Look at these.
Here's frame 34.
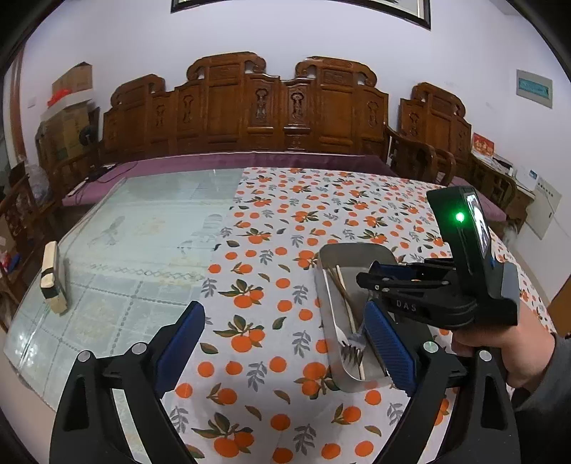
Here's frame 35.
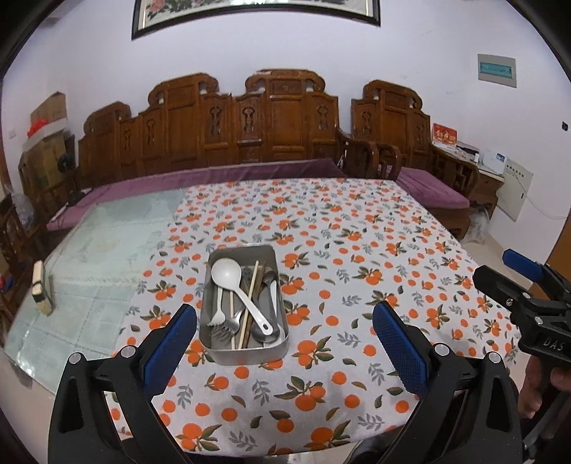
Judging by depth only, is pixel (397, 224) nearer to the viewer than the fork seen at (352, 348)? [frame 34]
no

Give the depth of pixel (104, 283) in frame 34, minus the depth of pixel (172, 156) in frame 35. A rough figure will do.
-97 cm

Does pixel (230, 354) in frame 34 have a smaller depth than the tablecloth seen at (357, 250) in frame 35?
yes

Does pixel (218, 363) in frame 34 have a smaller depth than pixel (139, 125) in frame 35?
yes

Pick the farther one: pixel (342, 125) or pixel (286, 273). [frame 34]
pixel (342, 125)

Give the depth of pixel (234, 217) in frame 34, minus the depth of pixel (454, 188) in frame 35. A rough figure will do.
-68 cm

